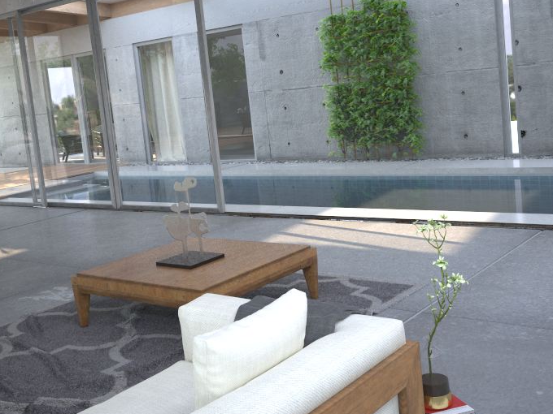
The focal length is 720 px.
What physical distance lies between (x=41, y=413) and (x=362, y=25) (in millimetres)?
8783

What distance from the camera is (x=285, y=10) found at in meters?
12.0

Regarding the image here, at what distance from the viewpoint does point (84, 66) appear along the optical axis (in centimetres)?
907

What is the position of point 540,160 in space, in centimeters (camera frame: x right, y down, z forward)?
(346, -62, 958)

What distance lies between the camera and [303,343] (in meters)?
2.43

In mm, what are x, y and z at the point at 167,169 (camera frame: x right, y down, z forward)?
(-1296, -448, 8492)

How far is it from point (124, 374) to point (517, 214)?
4.15 metres

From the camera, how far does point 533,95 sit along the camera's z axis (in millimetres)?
9814

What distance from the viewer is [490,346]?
3.58 meters

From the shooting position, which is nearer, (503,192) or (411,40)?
(503,192)

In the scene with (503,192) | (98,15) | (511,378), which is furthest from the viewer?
(98,15)

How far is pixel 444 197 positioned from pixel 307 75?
468 centimetres

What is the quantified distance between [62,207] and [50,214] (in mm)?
523

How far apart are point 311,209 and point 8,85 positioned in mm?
5081

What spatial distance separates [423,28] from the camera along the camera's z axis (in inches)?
416

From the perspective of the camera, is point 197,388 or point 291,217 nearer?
point 197,388

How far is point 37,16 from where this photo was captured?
947cm

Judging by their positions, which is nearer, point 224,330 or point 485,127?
point 224,330

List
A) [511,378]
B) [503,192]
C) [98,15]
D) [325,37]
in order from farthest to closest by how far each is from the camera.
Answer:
[325,37] → [98,15] → [503,192] → [511,378]

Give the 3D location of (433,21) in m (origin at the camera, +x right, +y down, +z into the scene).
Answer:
(2.28, -2.71, 10.46)

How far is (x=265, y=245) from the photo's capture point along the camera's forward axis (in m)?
4.64

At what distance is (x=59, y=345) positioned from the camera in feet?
13.7

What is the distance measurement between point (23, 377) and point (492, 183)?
630 centimetres
